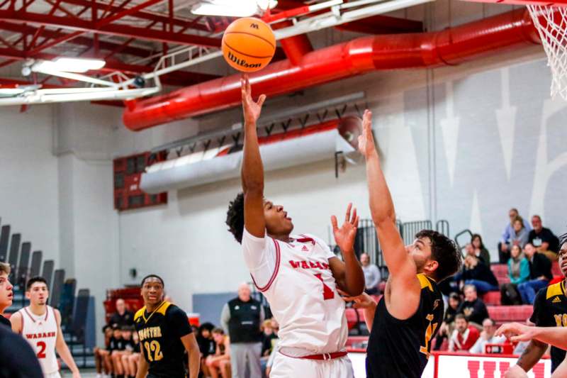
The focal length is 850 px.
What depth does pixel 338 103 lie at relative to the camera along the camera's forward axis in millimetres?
20250

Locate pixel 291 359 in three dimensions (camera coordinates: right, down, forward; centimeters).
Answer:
(5, 105, 526)

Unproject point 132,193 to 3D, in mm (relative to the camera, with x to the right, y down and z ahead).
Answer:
(-4787, 157, 26938)

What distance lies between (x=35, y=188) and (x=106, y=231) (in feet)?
8.58

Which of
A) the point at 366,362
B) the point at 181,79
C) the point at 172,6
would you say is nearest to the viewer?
the point at 366,362

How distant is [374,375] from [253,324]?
10276 millimetres

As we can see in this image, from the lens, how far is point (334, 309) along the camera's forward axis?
17.5 ft

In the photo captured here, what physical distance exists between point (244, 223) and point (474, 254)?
449 inches

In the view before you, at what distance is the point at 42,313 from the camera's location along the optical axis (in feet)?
33.2

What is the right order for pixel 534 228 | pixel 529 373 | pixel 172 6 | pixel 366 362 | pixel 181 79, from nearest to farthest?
pixel 366 362 < pixel 529 373 < pixel 534 228 < pixel 172 6 < pixel 181 79

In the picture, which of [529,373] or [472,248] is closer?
[529,373]

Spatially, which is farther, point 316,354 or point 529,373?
point 529,373

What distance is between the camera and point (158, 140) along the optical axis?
25984 mm

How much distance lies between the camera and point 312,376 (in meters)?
5.21

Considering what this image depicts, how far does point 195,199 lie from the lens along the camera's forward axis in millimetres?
24812

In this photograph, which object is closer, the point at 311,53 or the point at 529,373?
the point at 529,373

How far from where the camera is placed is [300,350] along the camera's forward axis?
17.3ft

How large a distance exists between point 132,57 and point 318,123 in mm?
7419

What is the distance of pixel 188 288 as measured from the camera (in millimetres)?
24875

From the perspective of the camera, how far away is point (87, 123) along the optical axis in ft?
88.9

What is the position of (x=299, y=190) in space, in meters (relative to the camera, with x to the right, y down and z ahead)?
(0.40, 0.04, 21.52)

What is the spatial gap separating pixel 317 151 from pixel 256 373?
21.3 feet

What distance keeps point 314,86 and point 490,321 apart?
9.70 meters
